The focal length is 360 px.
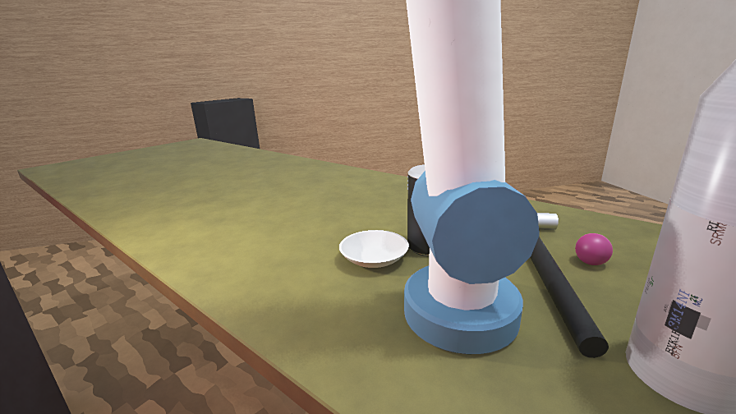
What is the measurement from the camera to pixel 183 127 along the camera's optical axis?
2.406 m

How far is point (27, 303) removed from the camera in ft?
6.067

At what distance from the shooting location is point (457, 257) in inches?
12.34

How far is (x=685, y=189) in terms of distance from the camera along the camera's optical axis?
0.861ft

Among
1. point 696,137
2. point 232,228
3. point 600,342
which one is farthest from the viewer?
point 232,228

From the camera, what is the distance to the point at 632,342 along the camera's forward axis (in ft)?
1.070

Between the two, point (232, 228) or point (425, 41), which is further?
point (232, 228)

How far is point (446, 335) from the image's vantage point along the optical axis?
13.41 inches

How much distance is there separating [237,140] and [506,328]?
2073 millimetres

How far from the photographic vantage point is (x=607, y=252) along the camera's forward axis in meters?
0.463

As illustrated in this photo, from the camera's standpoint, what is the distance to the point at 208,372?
1.386 meters

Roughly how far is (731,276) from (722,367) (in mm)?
75

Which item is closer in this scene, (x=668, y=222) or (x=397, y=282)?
(x=668, y=222)

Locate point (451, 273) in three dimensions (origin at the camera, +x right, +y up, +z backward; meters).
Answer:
(0.074, -0.059, -0.319)

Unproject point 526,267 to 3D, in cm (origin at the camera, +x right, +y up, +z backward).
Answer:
(21.5, -8.2, -48.7)

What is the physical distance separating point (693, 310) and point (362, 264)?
326 millimetres

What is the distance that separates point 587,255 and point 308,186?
22.80 inches
